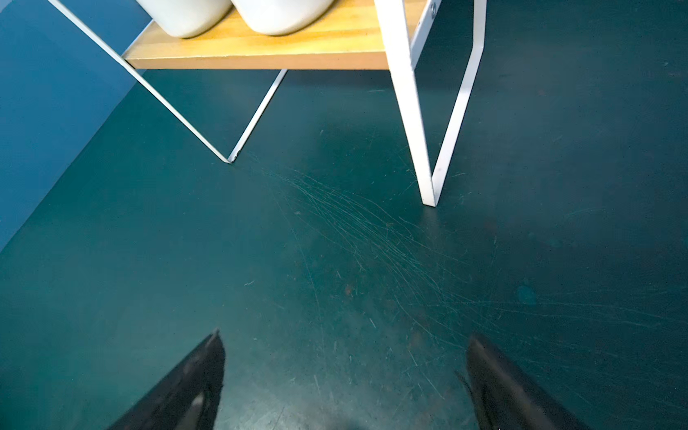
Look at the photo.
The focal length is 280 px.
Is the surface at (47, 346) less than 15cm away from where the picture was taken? no
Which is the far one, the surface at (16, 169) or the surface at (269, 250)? the surface at (16, 169)
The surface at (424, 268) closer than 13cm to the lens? no
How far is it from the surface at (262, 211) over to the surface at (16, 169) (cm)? 56.0cm
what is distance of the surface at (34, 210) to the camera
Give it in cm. 52.9cm
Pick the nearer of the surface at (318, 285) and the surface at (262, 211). the surface at (318, 285)
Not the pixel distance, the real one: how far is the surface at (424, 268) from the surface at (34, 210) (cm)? 73.8cm
